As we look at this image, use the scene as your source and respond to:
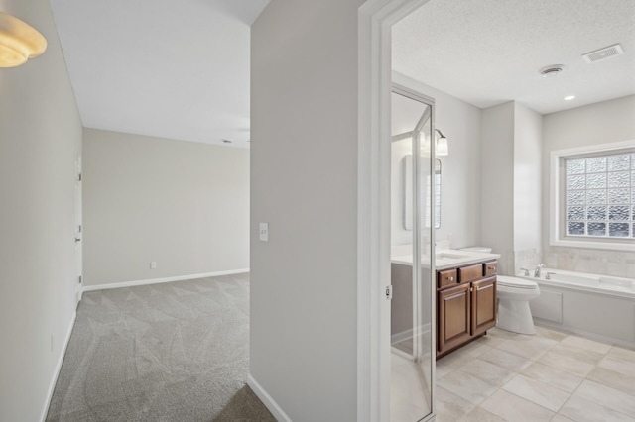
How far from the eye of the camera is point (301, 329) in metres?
1.83

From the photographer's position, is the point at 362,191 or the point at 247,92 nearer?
the point at 362,191

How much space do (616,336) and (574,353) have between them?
0.66 metres

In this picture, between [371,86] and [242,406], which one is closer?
[371,86]

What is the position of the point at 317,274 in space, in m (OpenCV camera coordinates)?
(0.00, 0.34, 1.71)

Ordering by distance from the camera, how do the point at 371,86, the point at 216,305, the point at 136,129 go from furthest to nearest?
the point at 136,129 → the point at 216,305 → the point at 371,86

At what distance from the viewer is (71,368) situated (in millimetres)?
2662

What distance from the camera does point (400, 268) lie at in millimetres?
1989

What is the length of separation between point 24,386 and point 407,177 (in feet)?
7.51

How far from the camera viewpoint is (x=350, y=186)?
58.4 inches

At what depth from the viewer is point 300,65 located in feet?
5.99

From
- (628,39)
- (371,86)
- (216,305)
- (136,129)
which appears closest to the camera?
(371,86)

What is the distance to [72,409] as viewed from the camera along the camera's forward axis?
212cm

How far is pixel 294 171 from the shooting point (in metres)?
1.88

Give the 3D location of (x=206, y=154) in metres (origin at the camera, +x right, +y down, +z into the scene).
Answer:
(-2.14, -1.11, 6.30)

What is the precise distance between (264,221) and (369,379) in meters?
1.19

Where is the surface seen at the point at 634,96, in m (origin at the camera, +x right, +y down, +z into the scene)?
(3.70, -1.34, 3.80)

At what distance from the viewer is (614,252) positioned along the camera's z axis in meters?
3.91

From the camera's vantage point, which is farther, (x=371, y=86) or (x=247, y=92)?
(x=247, y=92)

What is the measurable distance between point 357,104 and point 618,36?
8.96ft

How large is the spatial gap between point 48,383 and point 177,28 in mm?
2641

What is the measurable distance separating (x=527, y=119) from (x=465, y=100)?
917 millimetres

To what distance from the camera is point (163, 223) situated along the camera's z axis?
5852 millimetres
